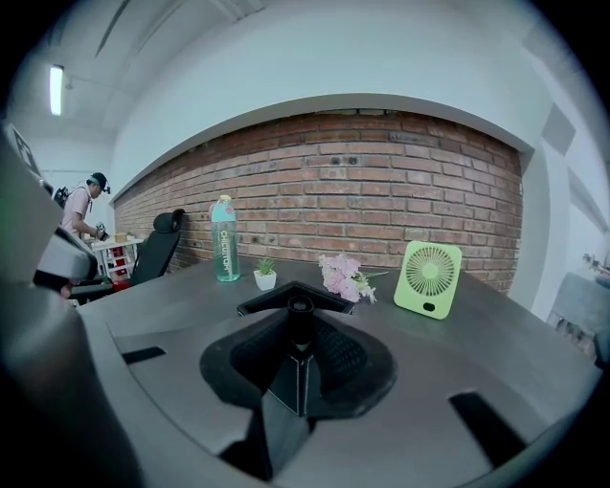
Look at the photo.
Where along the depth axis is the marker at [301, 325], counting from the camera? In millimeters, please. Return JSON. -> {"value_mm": 102}
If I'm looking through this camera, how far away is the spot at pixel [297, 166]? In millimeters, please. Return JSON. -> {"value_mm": 594}
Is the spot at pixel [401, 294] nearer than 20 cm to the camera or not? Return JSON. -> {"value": false}
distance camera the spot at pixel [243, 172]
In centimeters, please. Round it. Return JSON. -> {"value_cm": 67}
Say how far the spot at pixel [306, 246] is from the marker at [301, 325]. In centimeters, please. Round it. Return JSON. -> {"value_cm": 55}
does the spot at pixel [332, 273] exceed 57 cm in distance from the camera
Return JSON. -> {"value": false}
